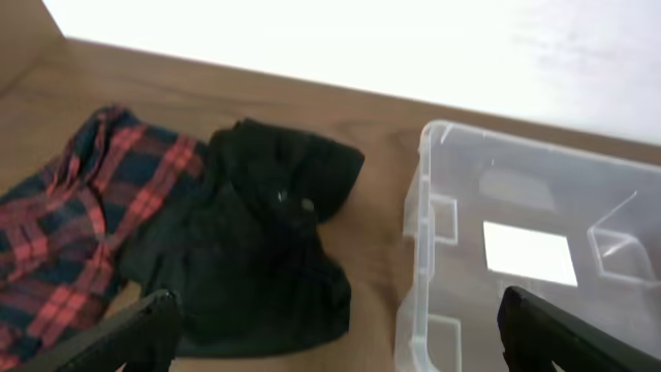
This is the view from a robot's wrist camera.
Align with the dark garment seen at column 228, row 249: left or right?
To grasp the dark garment seen at column 228, row 249, the jaws have to slide left.
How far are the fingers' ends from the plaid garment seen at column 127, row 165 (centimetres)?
The gap between the jaw tips and the plaid garment seen at column 127, row 165 is about 42.3 centimeters.
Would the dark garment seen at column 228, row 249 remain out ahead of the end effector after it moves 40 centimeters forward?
No
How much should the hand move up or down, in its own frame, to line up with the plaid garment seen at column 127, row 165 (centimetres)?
The TCP, moving up or down in the gripper's frame to center on the plaid garment seen at column 127, row 165, needs to go 9.0 centimeters down.
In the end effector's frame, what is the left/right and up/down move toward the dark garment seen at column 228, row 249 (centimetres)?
In the end effector's frame, pointing the fingers straight at the dark garment seen at column 228, row 249 calls for a shift of 10.9 centimeters left and 14.3 centimeters down.
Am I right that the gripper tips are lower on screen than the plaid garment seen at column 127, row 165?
Yes.
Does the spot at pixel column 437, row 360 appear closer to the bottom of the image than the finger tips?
Yes.
